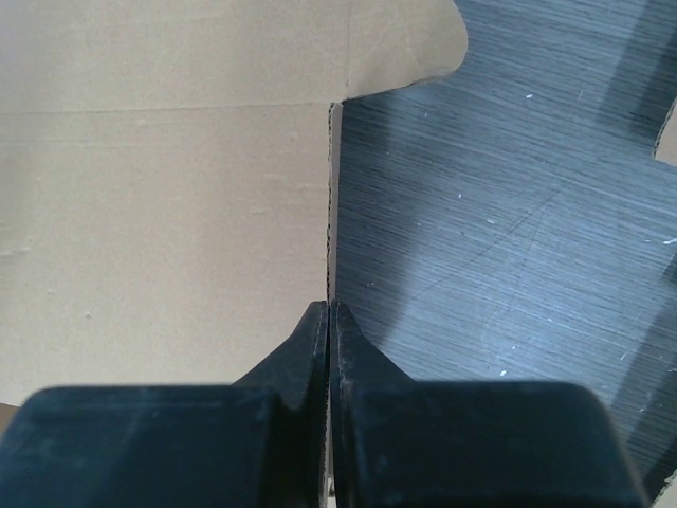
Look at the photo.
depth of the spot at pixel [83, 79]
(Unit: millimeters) approximately 229 millimeters
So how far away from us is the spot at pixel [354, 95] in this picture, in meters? approximately 0.215 meters
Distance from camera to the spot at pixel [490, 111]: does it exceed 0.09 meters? yes
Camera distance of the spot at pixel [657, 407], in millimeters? approximately 229 millimeters
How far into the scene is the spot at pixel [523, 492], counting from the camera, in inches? approximately 1.1 inches
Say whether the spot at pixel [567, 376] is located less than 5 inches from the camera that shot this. no
